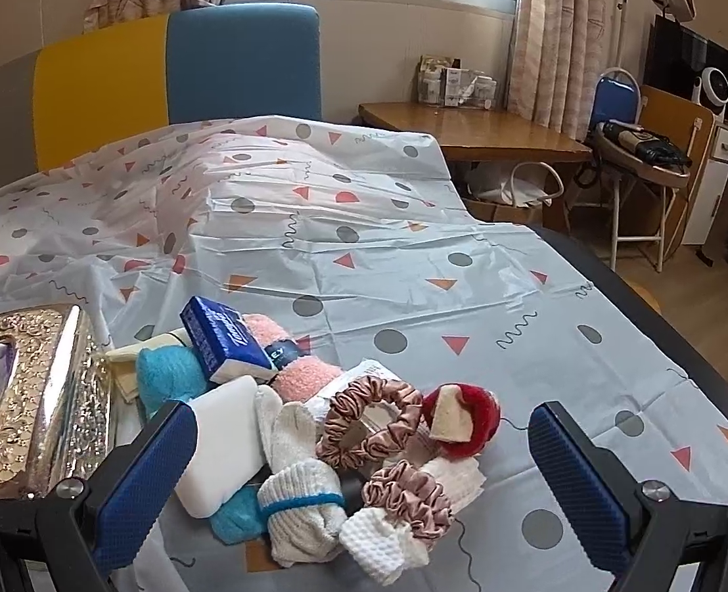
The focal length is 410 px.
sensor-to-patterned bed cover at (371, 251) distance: 49.4 centimeters
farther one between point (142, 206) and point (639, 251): point (639, 251)
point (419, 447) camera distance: 23.7 centimeters
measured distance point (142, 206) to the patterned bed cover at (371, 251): 39.9 centimeters
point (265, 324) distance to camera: 33.6 centimeters
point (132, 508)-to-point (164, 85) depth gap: 70.1 centimeters
